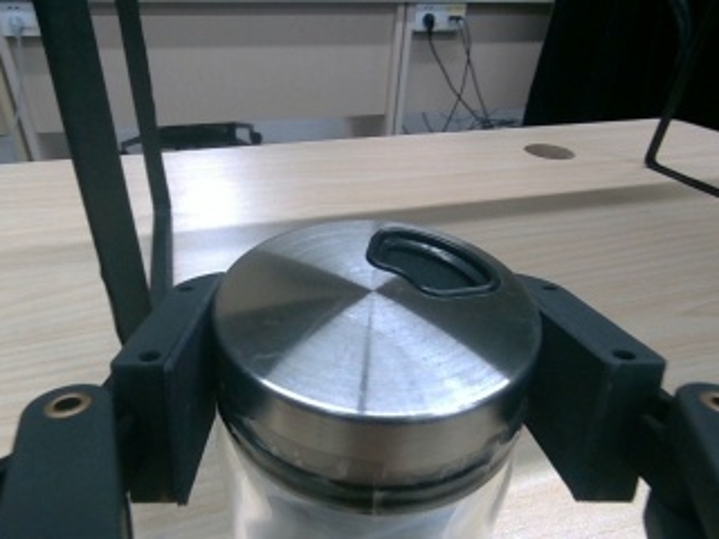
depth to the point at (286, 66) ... 1506 mm
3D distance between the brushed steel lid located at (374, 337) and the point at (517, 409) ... 25 mm
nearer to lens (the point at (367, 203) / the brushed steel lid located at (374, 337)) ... the brushed steel lid located at (374, 337)
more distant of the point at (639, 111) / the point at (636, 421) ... the point at (639, 111)
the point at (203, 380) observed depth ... 82 mm
